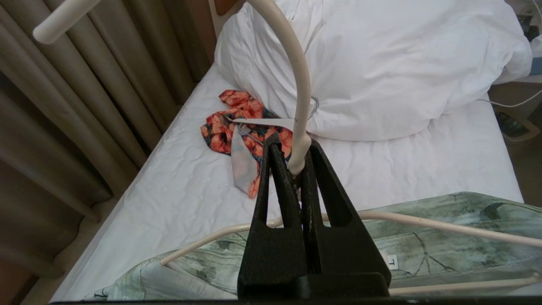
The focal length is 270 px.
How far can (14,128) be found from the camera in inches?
47.57

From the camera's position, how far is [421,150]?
2.841 feet

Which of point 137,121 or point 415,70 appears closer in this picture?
point 415,70

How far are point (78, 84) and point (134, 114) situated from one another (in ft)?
1.00

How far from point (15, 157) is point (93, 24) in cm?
72.3

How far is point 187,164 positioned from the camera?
94.9cm

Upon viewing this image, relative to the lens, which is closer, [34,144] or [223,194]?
[223,194]

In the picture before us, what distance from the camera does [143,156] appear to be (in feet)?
5.40

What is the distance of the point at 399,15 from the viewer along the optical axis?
0.80 meters

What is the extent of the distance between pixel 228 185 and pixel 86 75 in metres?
1.01

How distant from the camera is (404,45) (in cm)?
78.9

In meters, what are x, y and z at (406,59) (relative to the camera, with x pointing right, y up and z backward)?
(0.392, 0.275, -0.790)

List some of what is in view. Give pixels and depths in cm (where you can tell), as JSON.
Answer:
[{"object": "bunched duvet", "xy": [380, 64], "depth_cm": 79.0}, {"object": "cream hanger", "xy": [298, 84]}, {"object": "orange-red floral garment", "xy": [237, 123], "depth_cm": 101.2}]

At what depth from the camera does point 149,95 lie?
65.82 inches

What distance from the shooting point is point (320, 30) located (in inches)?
32.65

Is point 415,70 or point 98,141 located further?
point 98,141

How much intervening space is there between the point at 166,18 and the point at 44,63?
0.77 metres

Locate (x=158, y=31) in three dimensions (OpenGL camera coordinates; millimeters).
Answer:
(-696, 744, -1649)
